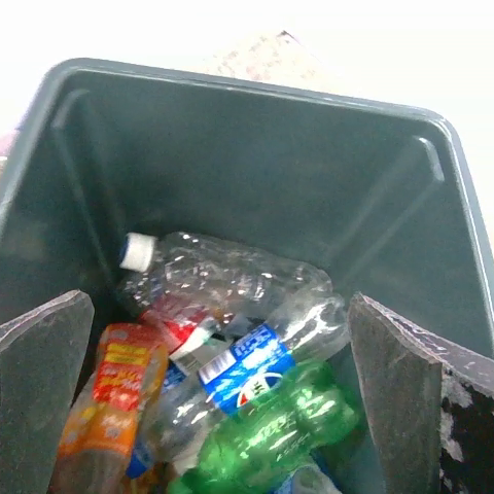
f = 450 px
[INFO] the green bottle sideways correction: 56 mm to the right
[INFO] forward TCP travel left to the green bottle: 30 mm
